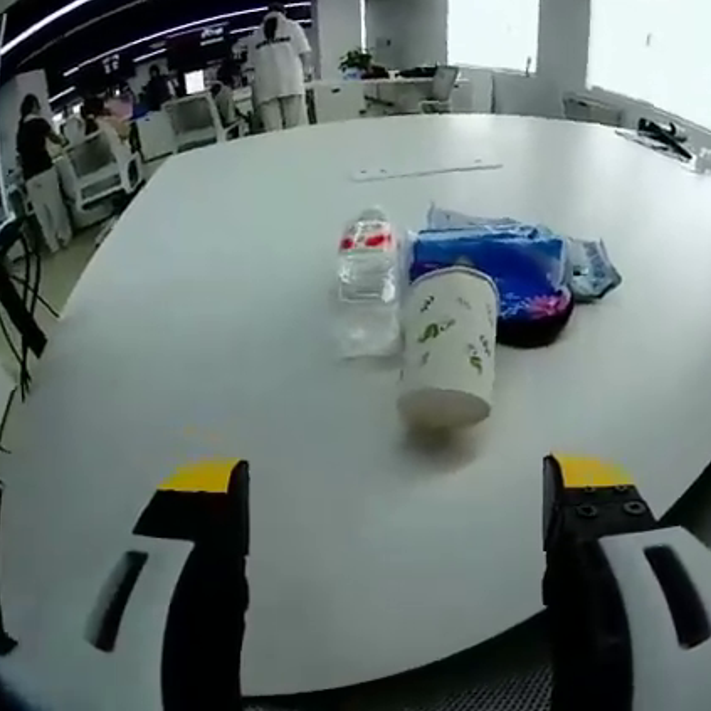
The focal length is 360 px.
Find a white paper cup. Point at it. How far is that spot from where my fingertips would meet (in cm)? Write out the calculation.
Where the fingertips would meet: pixel (389, 443), depth ~ 12.4 cm
White paper cup: pixel (449, 308), depth ~ 20.6 cm
Forward = object depth - fingertip depth = 20.6 - 12.4 = 8.2 cm
Right of the fingertips ~ 3.3 cm
Down from the fingertips ~ -4.9 cm
Distance = sqrt(forward**2 + right**2 + down**2) = sqrt(8.2**2 + 3.3**2 + (-4.9)**2) = 10.1 cm
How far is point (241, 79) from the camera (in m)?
2.45
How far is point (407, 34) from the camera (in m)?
4.55
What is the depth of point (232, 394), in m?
0.23
